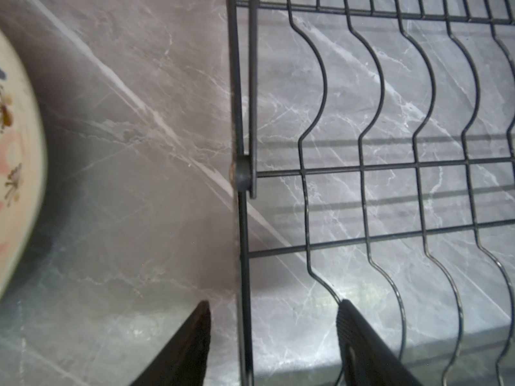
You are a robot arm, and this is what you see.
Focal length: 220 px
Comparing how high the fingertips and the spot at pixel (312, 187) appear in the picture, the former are lower.
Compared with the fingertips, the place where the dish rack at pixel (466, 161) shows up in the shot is higher.
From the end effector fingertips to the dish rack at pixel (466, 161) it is 173 mm.
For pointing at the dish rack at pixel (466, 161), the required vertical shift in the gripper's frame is up.
